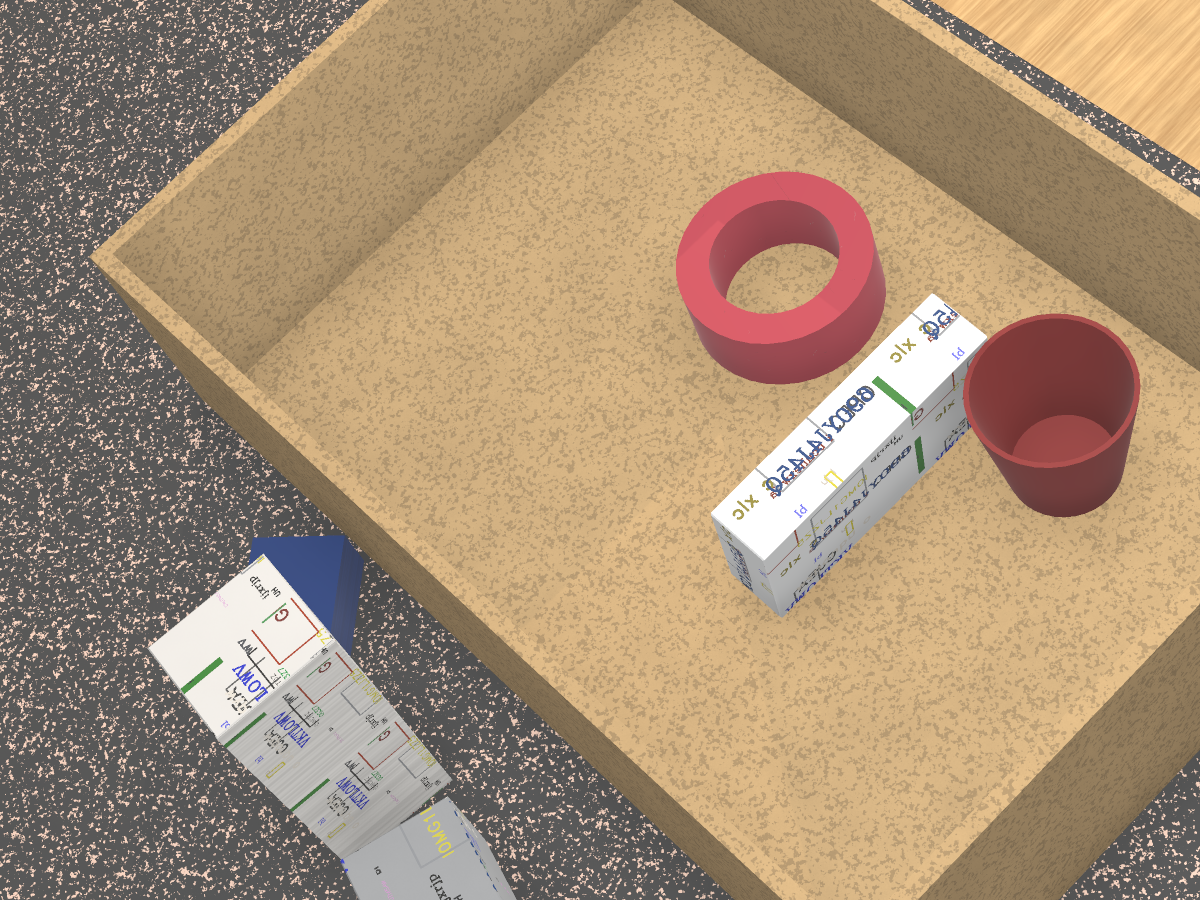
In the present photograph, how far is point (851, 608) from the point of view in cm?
140.7

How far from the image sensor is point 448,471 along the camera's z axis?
151.0 cm

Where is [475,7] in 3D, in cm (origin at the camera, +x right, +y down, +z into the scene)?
(-7.4, -26.4, 152.5)

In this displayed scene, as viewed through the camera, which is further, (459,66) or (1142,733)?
(459,66)

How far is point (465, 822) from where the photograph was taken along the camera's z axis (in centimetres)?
135.1

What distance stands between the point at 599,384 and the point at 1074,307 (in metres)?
0.279

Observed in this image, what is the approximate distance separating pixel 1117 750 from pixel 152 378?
67.1 cm

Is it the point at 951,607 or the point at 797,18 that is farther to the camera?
the point at 797,18

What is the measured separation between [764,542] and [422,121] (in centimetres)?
38.3

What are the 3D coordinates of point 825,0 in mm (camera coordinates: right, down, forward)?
(126, -252, 1435)

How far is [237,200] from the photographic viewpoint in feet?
4.851

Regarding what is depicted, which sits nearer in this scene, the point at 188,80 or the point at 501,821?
the point at 501,821

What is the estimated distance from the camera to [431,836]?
1330mm

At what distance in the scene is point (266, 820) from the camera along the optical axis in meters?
1.438

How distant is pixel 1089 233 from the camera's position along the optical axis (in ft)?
4.575

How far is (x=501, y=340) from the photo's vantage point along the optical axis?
1.544 m

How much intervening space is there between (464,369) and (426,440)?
0.051 metres
